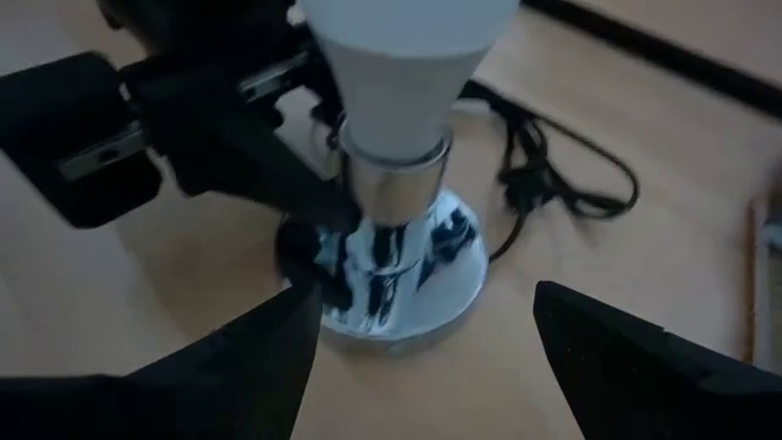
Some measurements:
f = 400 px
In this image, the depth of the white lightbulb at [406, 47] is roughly 3 in.
